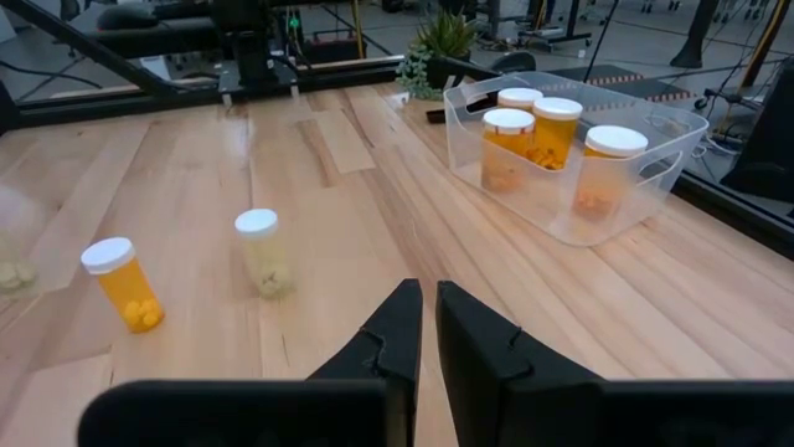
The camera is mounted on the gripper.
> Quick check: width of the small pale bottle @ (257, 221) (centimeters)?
Around 2.5 centimeters across.
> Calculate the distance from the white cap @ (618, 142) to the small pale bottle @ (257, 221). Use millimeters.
About 286 millimeters, straight-line.
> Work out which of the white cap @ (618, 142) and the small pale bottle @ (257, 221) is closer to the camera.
The closer one is the small pale bottle.
